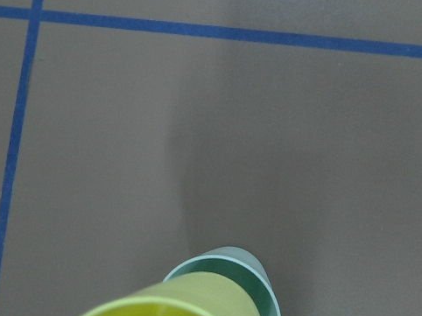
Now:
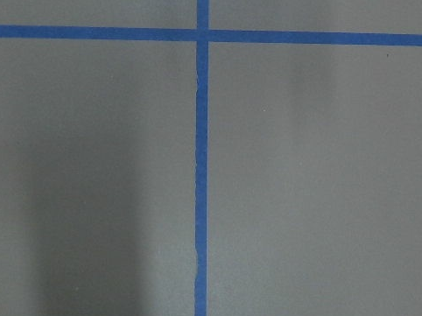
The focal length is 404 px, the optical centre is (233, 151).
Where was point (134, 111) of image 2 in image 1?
out of view
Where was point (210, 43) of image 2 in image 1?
out of view
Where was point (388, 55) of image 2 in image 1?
out of view
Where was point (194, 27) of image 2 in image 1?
out of view
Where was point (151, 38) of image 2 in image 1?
out of view
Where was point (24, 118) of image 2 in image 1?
[329, 132]
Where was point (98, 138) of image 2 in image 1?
[404, 162]
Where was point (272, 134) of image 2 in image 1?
out of view
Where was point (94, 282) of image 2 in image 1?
out of view
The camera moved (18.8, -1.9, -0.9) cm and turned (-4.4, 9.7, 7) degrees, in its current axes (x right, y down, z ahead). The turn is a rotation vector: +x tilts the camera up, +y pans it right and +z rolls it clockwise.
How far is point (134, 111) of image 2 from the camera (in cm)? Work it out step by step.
Match in image 1: out of view, so can't triangulate
Estimated depth ≈ 33.8 cm
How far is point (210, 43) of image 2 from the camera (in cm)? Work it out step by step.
Match in image 1: out of view, so can't triangulate
Estimated depth ≈ 34.1 cm
